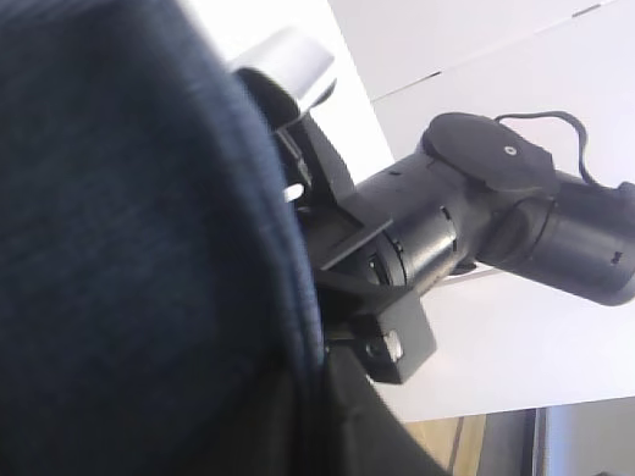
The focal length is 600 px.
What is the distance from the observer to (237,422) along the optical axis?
0.09 metres

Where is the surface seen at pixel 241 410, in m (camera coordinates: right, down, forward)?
(-0.012, 0.026, 0.092)

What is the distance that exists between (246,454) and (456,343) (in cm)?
113.1

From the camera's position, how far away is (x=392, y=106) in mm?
938

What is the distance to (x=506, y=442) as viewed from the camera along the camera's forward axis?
295.1cm

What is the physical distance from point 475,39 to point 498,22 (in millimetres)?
37

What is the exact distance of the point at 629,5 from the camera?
0.80 meters

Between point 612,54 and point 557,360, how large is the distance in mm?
554

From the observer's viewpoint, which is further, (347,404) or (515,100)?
(515,100)

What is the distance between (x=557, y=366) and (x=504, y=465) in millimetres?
1978

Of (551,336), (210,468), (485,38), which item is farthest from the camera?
(551,336)

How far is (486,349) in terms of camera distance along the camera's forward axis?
1150 mm

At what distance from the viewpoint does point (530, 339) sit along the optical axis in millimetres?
1113

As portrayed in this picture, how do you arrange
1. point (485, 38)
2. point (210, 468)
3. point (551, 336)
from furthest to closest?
point (551, 336) → point (485, 38) → point (210, 468)

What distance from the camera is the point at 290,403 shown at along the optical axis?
92mm

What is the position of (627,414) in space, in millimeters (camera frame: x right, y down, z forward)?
(1398, 798, 2801)

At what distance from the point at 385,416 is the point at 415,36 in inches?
33.60

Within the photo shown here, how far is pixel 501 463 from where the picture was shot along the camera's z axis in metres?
2.87

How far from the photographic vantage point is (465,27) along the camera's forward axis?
0.85 m

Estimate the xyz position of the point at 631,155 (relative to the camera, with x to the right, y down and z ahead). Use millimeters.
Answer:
(458, -120, 898)

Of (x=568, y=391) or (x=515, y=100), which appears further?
(x=568, y=391)

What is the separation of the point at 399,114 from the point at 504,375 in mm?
558

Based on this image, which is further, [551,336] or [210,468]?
[551,336]
